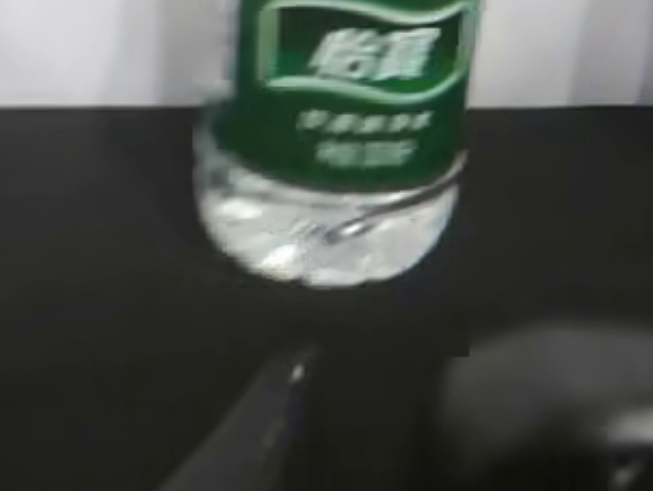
Input: Depth order question: does the spot at x=156, y=68 come after the spot at x=340, y=16 going away from the camera?
A) Yes
B) No
Output: A)
Input: From the camera, how far is the spot at x=416, y=122?
A) 31 millimetres
B) 112 millimetres
C) 59 millimetres
D) 211 millimetres
Output: D)
Input: For this image, determine the depth of the spot at x=78, y=329.
A) 207 millimetres
B) 119 millimetres
Output: A)
Input: How far is the spot at x=251, y=44 from me, looking through this camera?
A) 204 millimetres
B) 120 millimetres
Output: A)
